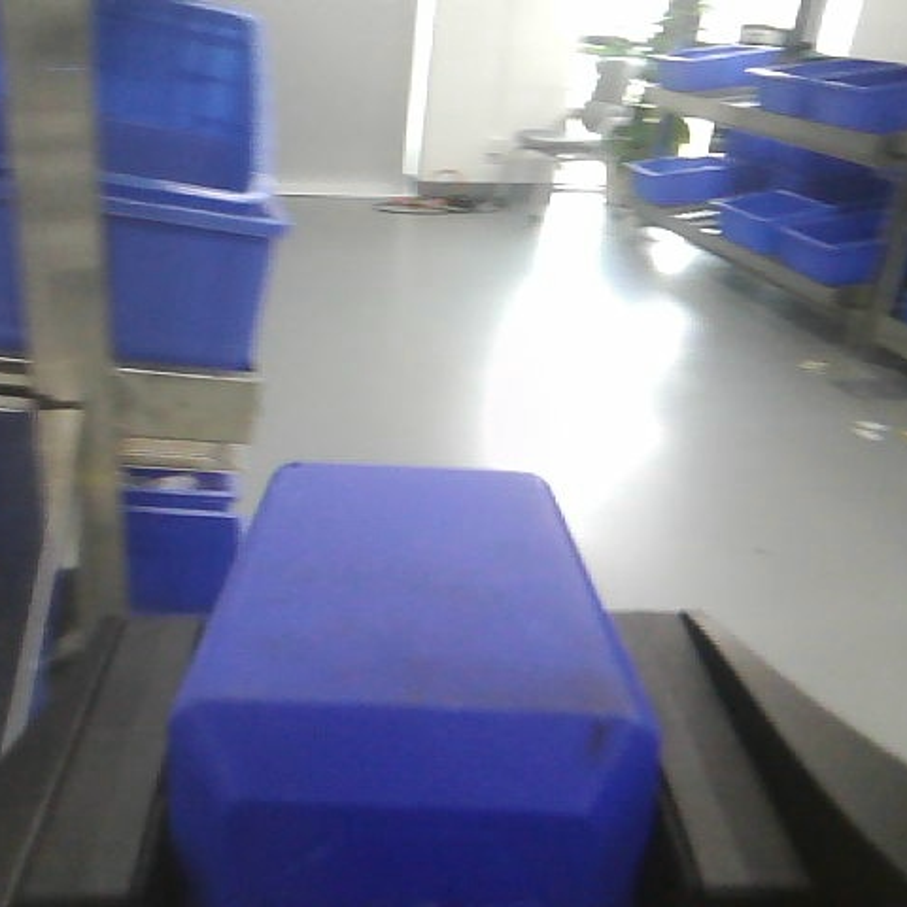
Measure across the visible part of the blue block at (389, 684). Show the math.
Real size ≈ 3.8 cm
Endpoints: (184, 684), (639, 684)
Apparent size = 639 - 184 = 455 px
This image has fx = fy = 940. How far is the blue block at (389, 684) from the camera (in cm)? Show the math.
Depth = focal length × real size / apparent size = 940 × 3.8 / 455 = 7.9 cm
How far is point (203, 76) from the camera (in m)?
1.064
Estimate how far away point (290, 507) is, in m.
0.110
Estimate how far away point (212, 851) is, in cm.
7.2
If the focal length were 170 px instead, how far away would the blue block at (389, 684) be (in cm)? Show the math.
Depth = focal length × real size / apparent size = 170 × 3.8 / 455 = 1.4 cm
